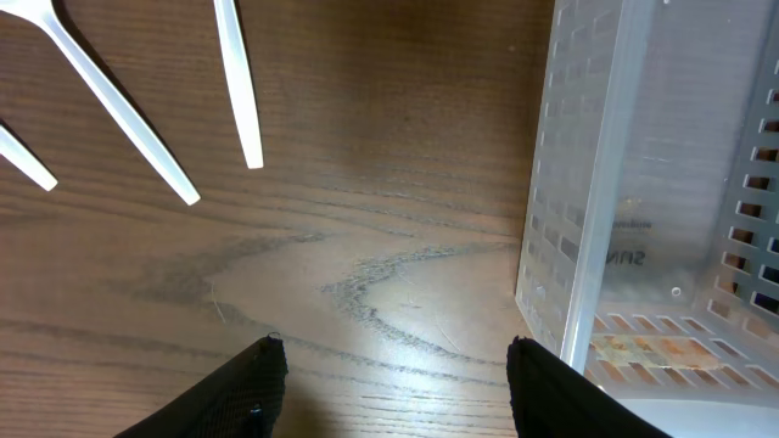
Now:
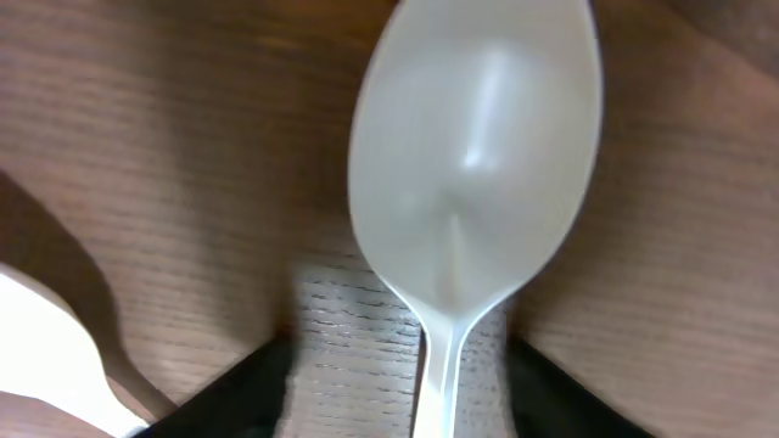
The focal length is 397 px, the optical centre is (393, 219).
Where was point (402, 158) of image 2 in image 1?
out of view
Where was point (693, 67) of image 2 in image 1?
out of view
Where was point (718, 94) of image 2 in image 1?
out of view
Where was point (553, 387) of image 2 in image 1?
on the gripper
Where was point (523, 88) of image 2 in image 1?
out of view
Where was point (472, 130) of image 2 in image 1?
out of view
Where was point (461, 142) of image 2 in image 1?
out of view
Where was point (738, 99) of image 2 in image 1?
out of view
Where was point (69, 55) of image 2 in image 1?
out of view
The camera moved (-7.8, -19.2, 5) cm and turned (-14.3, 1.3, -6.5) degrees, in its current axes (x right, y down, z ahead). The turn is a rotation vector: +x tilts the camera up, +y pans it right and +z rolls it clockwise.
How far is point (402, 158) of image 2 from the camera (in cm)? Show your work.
In image 1: out of view, so can't triangulate
Estimated depth ≈ 6.4 cm
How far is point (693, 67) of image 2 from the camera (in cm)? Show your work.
In image 1: out of view, so can't triangulate
Estimated depth ≈ 6.5 cm
